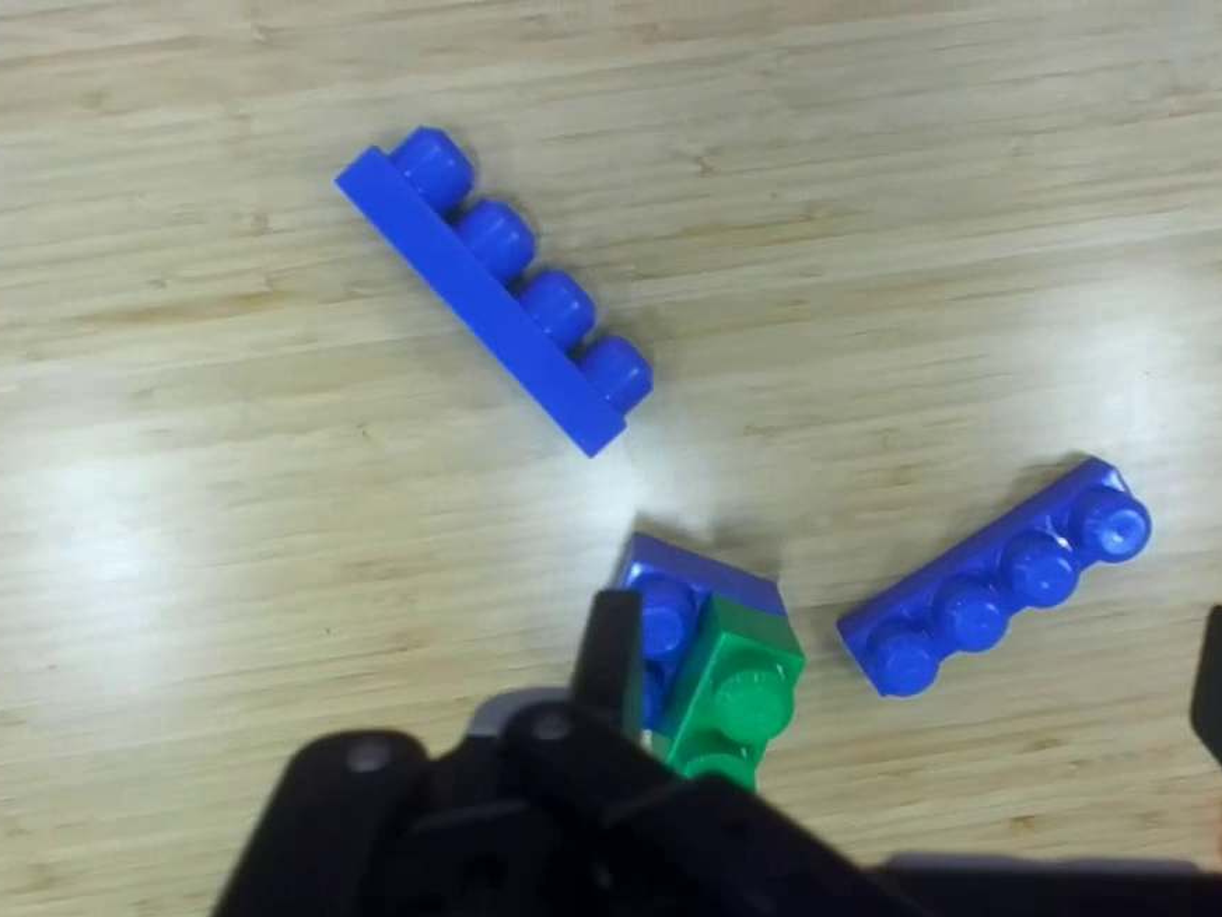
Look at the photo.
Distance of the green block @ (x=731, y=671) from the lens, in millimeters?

344

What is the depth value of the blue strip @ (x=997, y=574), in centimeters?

40.3

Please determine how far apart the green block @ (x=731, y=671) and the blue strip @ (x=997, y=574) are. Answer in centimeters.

12.3

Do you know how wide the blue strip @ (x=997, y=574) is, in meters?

0.035

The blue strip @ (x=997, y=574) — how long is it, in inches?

4.8

